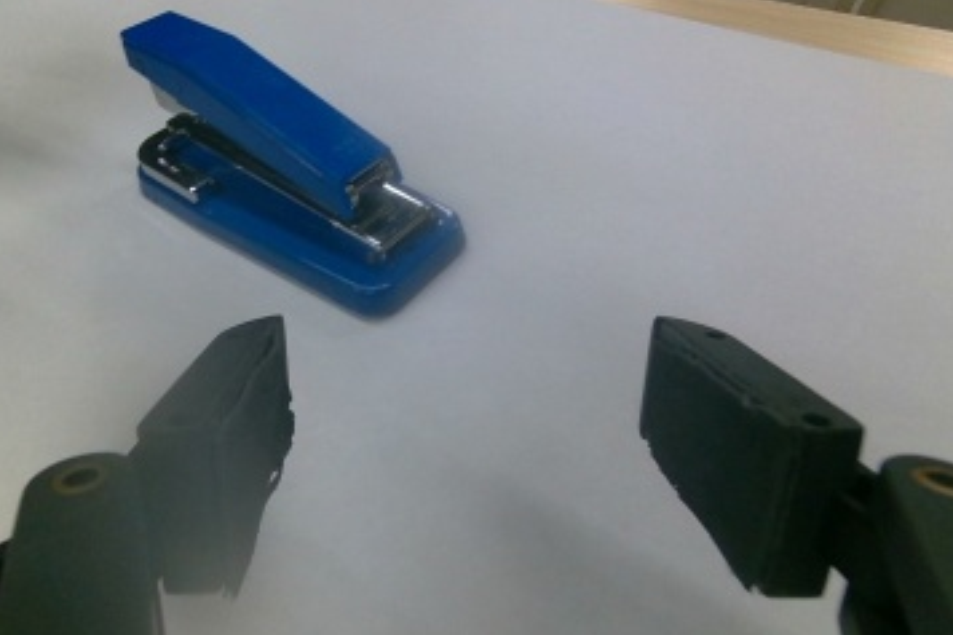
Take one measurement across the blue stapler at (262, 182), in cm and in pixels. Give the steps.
Physical size: about 5.9 cm
Endpoints: (222, 239), (321, 99)
Size in the image = sqrt((321 - 222)^2 + (239 - 99)^2) = 171 px
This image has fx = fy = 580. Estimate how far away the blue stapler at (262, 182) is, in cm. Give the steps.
Distance from the camera = focal length * physical size / size in the image = 580 * 5.9 / 171 = 20.0 cm
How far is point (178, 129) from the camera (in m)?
0.22
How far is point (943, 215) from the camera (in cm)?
19.1
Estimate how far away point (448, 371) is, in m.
0.17
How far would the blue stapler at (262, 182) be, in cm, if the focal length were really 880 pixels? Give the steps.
Distance from the camera = focal length * physical size / size in the image = 880 * 5.9 / 171 = 30.4 cm
